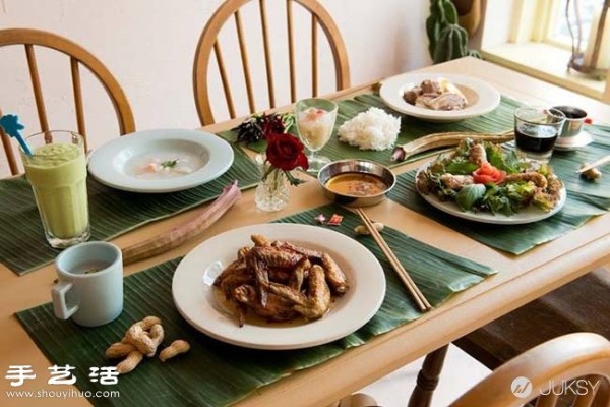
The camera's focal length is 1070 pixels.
what length is the tall glass of green smoothie
I need it in meters. Number only. 0.15
What gripper opening do I need for the small white cup located at (88, 284) in meters? Number only. 0.08
What's the tall glass of green smoothie's width in meters? Number only. 0.07
